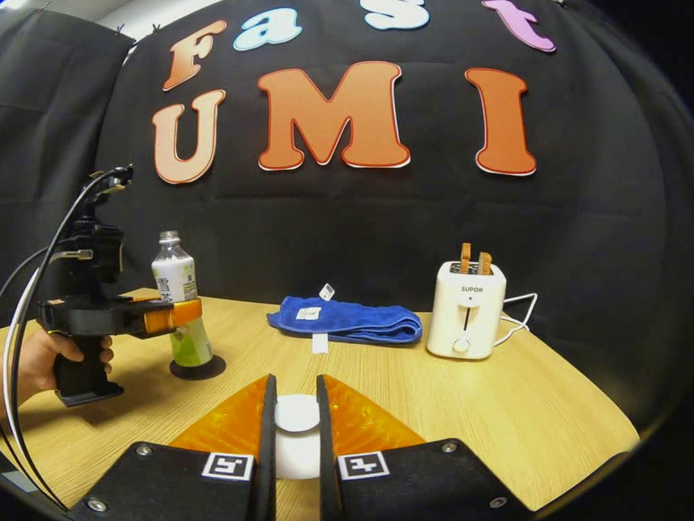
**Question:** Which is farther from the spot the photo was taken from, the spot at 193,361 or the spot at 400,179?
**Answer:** the spot at 400,179

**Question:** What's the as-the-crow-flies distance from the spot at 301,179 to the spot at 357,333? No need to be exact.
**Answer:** 43 centimeters

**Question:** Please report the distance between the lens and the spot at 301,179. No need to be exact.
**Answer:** 67 centimeters

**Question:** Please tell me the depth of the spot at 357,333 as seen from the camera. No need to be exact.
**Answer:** 55 centimeters

